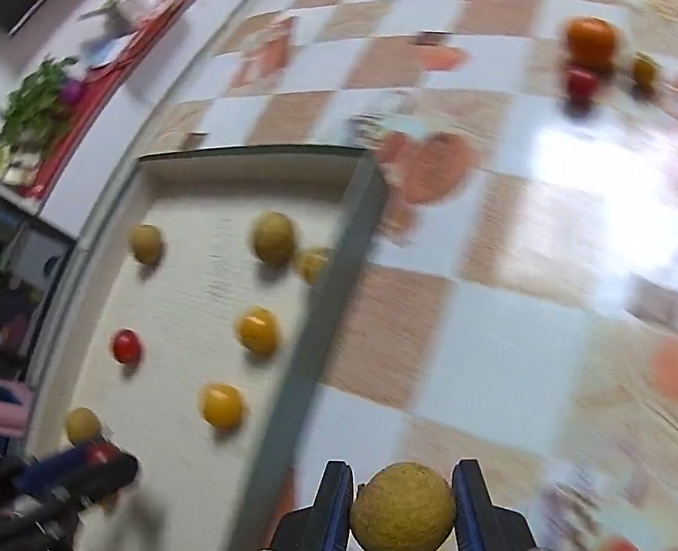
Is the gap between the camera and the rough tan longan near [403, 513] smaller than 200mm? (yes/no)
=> yes
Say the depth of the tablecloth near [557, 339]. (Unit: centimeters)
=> ~17.5cm
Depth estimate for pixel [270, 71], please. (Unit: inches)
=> ~14.4in
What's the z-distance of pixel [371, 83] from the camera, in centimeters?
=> ~30.2cm
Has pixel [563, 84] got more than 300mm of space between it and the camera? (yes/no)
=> no
